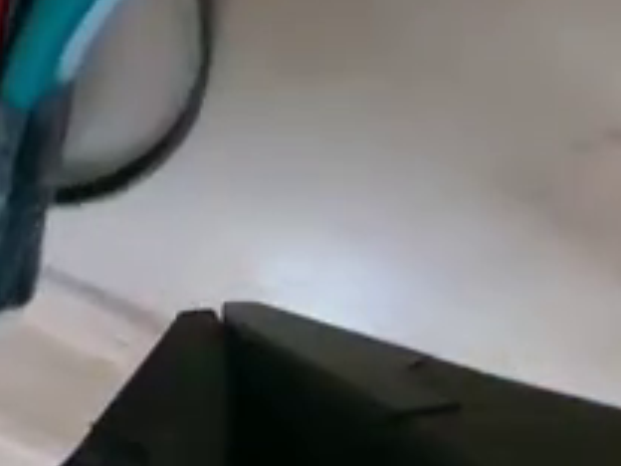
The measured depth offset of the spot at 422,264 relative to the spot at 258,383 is 0.040 m.
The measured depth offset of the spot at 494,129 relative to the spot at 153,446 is 0.044 m.
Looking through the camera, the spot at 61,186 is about 0.126 m away.
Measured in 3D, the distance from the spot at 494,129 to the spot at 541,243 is 0.020 m.
